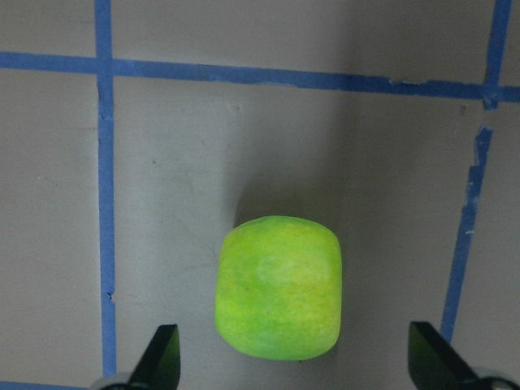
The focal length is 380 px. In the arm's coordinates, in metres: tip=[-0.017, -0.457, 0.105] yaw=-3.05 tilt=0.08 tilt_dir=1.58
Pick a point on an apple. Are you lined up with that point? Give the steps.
Apple: at (279, 292)
Going straight down, the gripper lands at: (288, 305)
Offset right in the image: about -0.004 m
Offset up in the image: about 0.006 m
Image right, in the arm's axes = (cos(yaw), sin(yaw)) = (cos(-3.05), sin(-3.05)) = (-0.996, -0.091)
Image up, in the arm's axes = (-sin(yaw), cos(yaw)) = (0.091, -0.996)
Move = offset right * image right + offset up * image up = -0.004 * (-0.996, -0.091) + 0.006 * (0.091, -0.996) = (0.005, -0.006) m
Goal = tip + move = (-0.017, -0.457) + (0.005, -0.006) = (-0.012, -0.463) m
Distance to move = sqrt(0.005^2 + (-0.006)^2) = 0.008 m
Lined up (within 0.02 m)? 0.008 < 0.02, so yes
